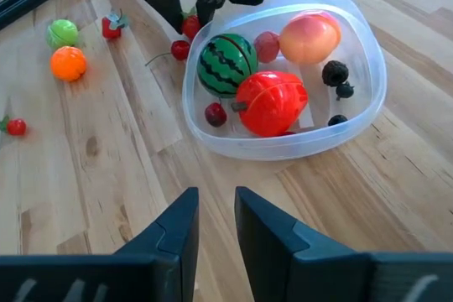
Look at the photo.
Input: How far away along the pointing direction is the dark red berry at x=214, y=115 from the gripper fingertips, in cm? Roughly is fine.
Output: That'd be 19 centimetres.
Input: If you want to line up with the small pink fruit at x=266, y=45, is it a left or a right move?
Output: Right, I think.
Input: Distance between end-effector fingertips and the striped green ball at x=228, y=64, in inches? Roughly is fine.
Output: Distance is 8 inches.
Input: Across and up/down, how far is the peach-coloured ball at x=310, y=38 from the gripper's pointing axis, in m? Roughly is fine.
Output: Move the gripper 0.10 metres right and 0.07 metres up.
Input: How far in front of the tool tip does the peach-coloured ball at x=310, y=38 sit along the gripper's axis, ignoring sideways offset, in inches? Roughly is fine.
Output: 7 inches from the fingertips.
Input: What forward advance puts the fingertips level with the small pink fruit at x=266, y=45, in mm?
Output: 227 millimetres or so.
